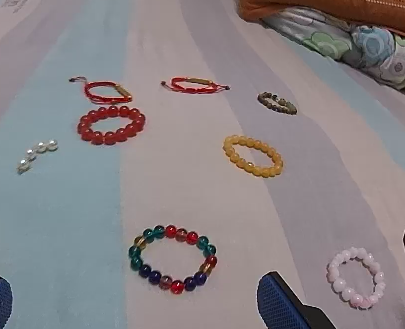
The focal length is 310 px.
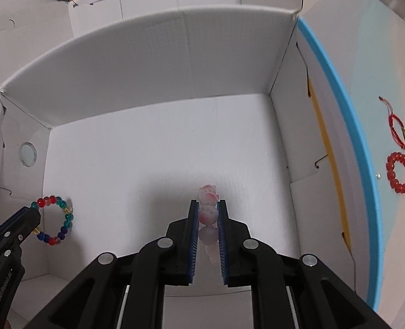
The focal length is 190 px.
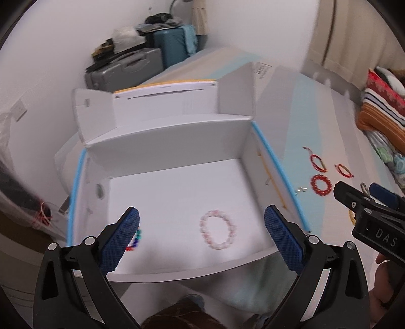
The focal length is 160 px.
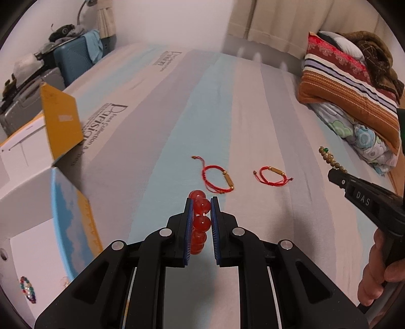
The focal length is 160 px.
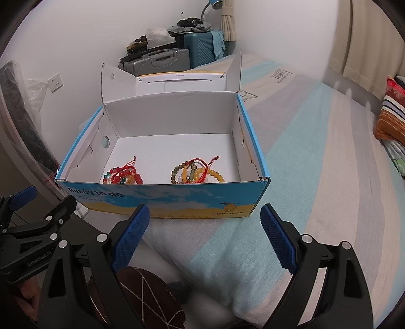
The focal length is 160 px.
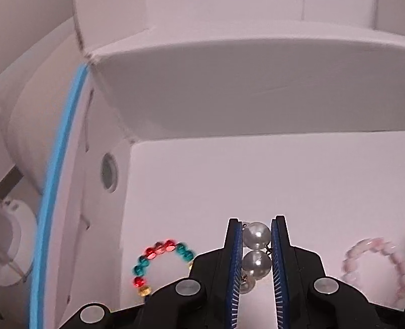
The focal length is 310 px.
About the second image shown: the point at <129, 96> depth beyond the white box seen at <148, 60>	4.6 cm.
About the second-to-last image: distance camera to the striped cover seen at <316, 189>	28.8 cm.
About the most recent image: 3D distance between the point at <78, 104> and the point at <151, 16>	26.3 cm.
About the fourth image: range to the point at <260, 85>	62.9 cm.
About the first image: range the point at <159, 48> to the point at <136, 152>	29.3 cm.
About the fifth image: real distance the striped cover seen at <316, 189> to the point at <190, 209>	28.2 cm.
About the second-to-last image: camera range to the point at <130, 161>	34.2 cm.
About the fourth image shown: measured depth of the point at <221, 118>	43.8 cm.
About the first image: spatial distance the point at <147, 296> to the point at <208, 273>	4.9 cm.
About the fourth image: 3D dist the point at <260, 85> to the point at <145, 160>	62.8 cm.
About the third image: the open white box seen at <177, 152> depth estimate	31.4 cm.
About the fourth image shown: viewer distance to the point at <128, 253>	6.5 cm.
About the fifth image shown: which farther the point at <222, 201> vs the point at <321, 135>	The point at <321, 135>.
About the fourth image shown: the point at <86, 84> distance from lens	50.2 cm.
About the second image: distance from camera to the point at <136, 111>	21.9 cm.
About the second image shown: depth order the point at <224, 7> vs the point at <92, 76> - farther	The point at <92, 76>.
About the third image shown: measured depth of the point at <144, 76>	75.1 cm.
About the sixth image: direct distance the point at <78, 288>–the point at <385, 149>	30.7 cm.
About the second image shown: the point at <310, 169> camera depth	14.0 cm.
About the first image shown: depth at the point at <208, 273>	21.7 cm.
